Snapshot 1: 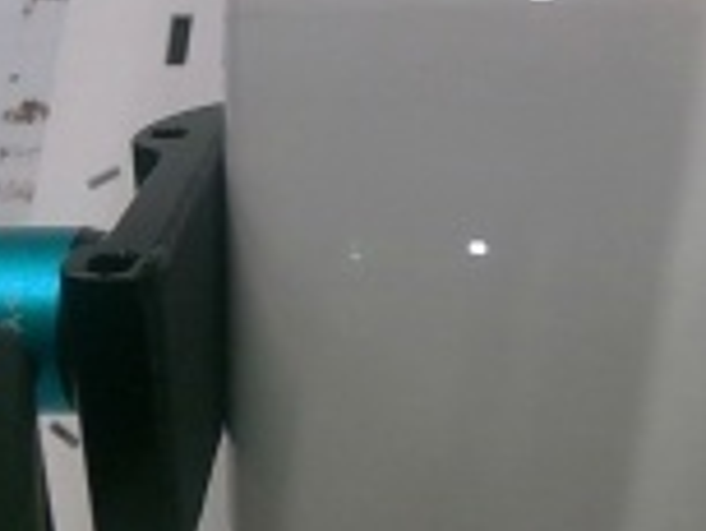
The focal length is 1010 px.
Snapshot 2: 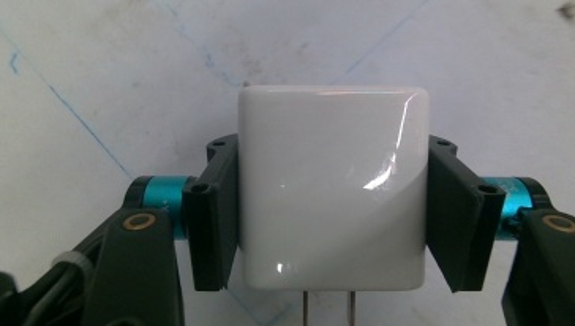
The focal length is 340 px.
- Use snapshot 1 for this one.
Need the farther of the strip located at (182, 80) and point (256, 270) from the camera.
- The more distant is the strip located at (182, 80).
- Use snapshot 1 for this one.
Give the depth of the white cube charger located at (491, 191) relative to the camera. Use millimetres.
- Estimated at 74 mm.
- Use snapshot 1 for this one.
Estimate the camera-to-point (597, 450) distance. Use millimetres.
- Its depth is about 77 mm.
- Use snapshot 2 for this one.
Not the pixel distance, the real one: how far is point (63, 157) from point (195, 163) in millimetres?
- roughly 53 mm
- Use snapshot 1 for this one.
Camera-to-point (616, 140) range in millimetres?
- It's 73 mm away.
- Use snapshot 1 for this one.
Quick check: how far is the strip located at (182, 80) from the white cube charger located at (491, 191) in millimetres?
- About 165 mm apart.
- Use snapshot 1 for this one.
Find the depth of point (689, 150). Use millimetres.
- 73 mm or so.
